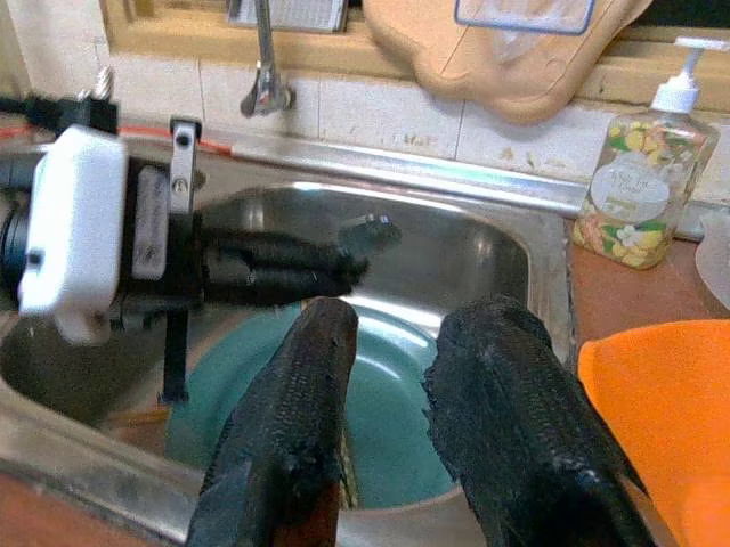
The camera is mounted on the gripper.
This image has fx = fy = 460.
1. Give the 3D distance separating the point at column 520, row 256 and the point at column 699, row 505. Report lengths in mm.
Around 248 mm.
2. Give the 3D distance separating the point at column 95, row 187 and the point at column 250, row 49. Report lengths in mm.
Around 580 mm.
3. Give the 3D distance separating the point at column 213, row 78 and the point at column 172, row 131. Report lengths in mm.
Around 558 mm.
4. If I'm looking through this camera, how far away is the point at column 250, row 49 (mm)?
Around 616 mm.
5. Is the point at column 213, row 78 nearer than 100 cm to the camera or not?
Yes.
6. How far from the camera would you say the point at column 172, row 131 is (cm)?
Around 15.4 cm.
